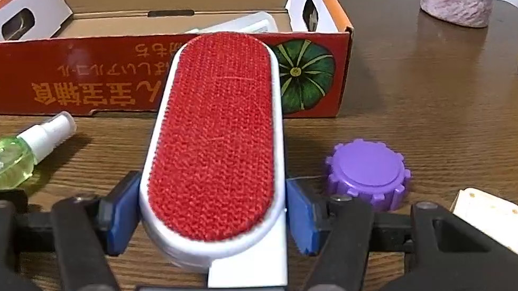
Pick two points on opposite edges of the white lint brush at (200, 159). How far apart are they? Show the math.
Real size ~ 4.7 cm
Opposite edges: (146, 161), (283, 158)
Apparent size = sqrt((283 - 146)**2 + (161 - 158)**2) = 137 px
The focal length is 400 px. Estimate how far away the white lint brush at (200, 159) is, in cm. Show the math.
Distance from the camera = focal length * real size / apparent size = 400 * 4.7 / 137 = 13.7 cm
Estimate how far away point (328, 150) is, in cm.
25.5
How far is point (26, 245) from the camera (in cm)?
8.7
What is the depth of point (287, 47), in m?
0.254
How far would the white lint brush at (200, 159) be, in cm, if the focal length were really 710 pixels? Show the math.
Distance from the camera = focal length * real size / apparent size = 710 * 4.7 / 137 = 24.4 cm
